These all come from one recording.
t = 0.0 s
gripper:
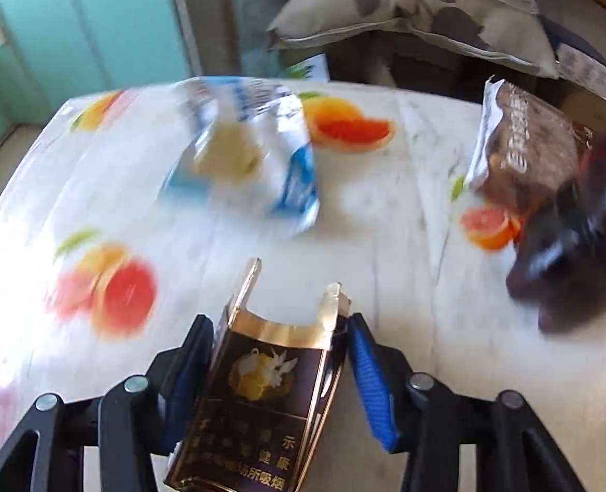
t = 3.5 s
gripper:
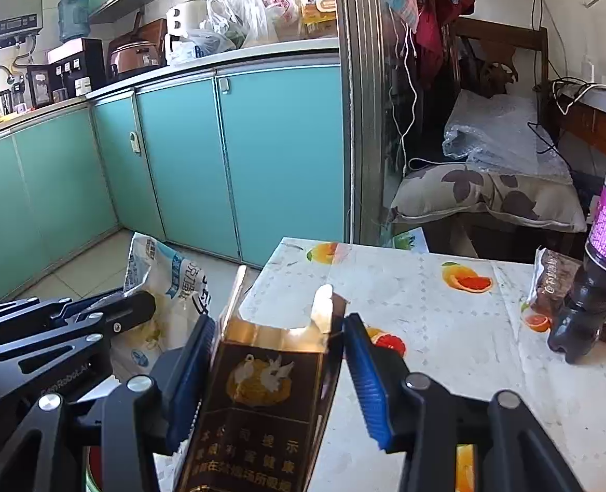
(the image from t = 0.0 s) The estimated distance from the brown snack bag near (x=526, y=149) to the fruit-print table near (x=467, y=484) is 168 mm.
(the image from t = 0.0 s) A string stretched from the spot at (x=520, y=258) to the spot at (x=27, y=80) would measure 1349 mm.
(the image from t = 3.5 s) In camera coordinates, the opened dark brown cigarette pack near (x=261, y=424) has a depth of 87 mm.
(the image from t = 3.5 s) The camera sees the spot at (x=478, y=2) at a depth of 758 mm.
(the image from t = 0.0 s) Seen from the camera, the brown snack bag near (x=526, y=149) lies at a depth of 140 mm.
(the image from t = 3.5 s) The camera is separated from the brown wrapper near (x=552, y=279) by 297 mm.
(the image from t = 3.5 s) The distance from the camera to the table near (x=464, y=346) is 276 mm.
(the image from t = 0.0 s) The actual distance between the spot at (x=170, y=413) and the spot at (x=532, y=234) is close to 157 mm.
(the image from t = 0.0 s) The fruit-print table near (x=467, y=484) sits 91 mm from the camera.
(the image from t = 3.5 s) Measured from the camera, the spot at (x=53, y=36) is 1095 mm away.
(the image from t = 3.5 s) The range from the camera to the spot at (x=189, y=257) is 1253 mm.
